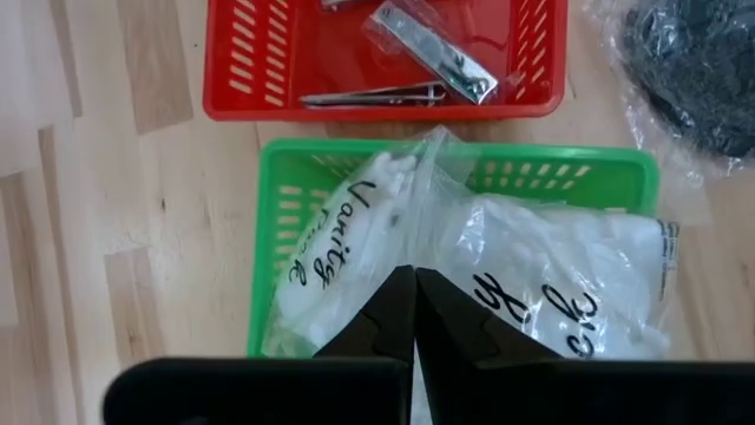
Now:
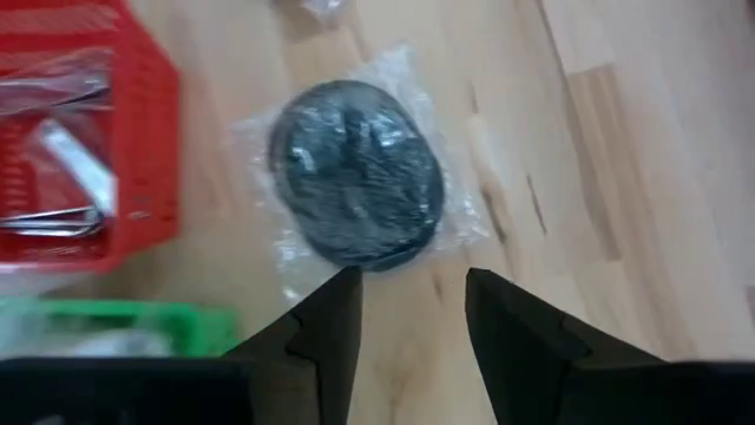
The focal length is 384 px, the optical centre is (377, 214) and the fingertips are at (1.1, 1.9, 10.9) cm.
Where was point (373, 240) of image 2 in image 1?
out of view
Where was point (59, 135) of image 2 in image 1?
[401, 20]
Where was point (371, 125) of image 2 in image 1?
out of view
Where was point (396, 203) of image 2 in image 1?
out of view
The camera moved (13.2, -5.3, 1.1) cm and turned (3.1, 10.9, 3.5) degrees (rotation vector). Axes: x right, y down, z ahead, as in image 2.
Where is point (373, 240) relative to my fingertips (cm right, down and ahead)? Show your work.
In image 1: out of view, so can't triangulate
Depth by eye ≈ 18.0 cm
Right of the camera = (x − centre x) × depth / focal length = (373 − 377) × 18.0 / 384 = -0.2 cm
Down from the camera = (y − centre y) × depth / focal length = (240 − 214) × 18.0 / 384 = 1.2 cm
Offset = (right, down, depth) − fingertips = (-0.2, 1.2, 18.0) − (1.1, 1.9, 10.9) = (-1.3, -0.7, 7.1) cm
Would the fingertips close on that exact spot? no
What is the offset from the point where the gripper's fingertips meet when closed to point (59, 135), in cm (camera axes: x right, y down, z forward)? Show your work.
In image 1: (401, 20)
Lens distortion: small
With the camera's turn undone = (401, 20) rotated by (-3.1, -10.9, -3.5) degrees = (317, 45)
Parallax in x = 317 − 59 = 258 px
Pixels from centre = 317 − 377 = -60 px
Depth = (focal length × move right − pixels from centre × move ahead) / parallax = (384 × 13.2 − (-60) × 1.1) / 258 = (5068.8 − (-66)) / 258 = 5134.8 / 258 = 19.9 cm
Right of the camera ≈ -16.7 cm
Down from the camera ≈ -4.2 cm
Offset = (right, down, depth) − fingertips = (-16.7, -4.2, 19.9) − (1.1, 1.9, 10.9) = (-17.8, -6.1, 9.0) cm
Would the fingertips close on that exact spot? no
